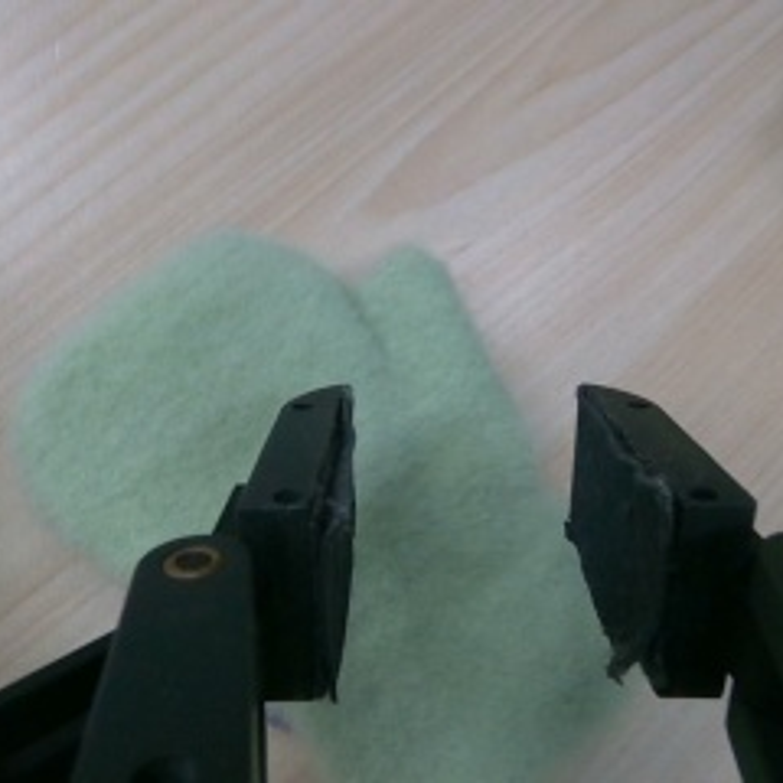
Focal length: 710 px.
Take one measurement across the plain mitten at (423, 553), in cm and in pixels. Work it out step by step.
Real size ~ 13.3 cm
Edge pixels: (125, 287), (610, 719)
Apparent size = sqrt((610 - 125)**2 + (719 - 287)**2) = 649 px
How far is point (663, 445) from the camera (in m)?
0.086
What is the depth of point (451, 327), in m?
0.152
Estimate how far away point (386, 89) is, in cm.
17.4
